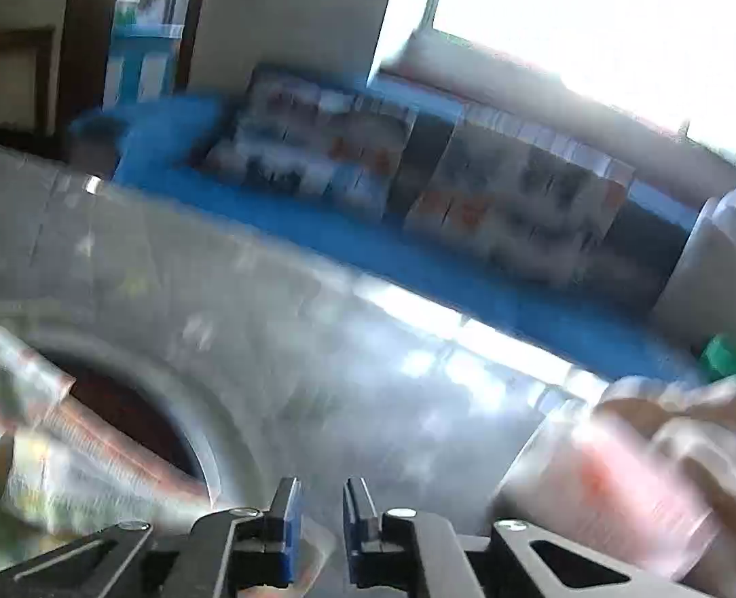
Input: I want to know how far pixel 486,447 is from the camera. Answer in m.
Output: 0.31m
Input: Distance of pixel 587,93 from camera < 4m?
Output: yes
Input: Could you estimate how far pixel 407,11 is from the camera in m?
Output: 2.00m
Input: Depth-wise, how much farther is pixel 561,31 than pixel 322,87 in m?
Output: 0.49m
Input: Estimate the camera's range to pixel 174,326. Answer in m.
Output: 0.34m
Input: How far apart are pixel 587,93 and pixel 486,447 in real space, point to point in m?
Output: 2.34m
